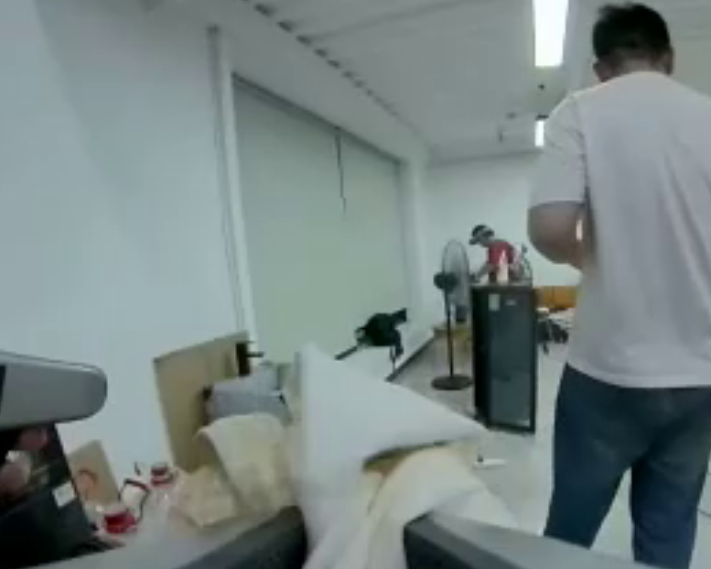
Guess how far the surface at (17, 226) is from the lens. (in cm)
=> 116.6
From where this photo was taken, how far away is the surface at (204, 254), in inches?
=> 79.7
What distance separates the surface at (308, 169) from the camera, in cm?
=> 337.2
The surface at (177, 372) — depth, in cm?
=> 175.4
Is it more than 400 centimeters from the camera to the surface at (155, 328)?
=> nope
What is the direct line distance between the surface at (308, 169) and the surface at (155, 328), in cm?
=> 208.8
